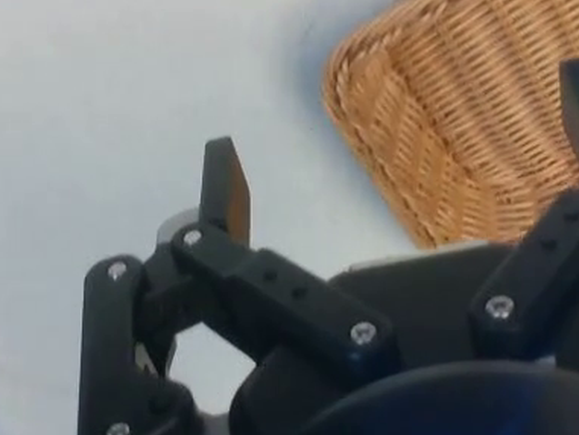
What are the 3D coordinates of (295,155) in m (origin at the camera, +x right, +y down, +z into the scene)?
(0.004, -0.037, 0.554)

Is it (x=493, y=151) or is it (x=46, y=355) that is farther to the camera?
(x=46, y=355)

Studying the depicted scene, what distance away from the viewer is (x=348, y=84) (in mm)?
452

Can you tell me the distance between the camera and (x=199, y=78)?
1.722ft

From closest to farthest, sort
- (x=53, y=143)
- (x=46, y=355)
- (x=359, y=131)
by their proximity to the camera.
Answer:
(x=359, y=131), (x=53, y=143), (x=46, y=355)

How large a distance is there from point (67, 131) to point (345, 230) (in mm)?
182

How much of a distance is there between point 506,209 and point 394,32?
166 mm

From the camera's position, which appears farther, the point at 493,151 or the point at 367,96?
the point at 493,151

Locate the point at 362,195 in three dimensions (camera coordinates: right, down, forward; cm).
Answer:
(4.5, -1.4, 57.0)

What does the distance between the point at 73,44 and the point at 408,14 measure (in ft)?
0.645

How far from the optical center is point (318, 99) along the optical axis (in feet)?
1.737

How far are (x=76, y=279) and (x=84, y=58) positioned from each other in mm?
171

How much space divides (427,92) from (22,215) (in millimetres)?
270

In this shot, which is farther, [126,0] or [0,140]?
[0,140]

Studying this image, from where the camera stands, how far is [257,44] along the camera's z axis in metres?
0.511

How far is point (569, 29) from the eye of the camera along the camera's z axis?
0.482 m

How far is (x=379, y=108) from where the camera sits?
48.3 centimetres

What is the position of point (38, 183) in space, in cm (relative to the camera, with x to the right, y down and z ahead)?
(-15.7, -2.1, 57.7)

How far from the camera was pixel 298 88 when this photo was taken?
20.71 inches

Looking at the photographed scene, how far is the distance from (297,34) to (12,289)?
27.7cm

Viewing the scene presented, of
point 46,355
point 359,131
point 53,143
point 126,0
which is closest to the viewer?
point 359,131

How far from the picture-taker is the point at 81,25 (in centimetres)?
50.9

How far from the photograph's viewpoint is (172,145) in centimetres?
55.4
